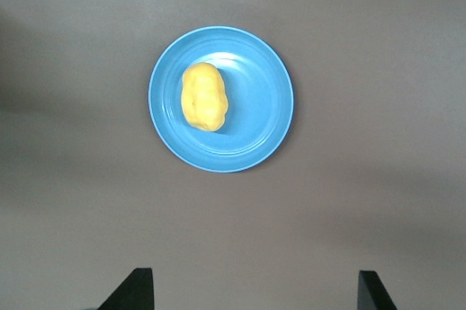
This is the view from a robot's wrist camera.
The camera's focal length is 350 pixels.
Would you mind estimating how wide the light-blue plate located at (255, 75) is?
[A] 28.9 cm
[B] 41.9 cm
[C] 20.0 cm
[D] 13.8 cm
[C] 20.0 cm
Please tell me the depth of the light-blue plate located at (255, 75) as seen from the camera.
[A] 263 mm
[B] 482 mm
[B] 482 mm
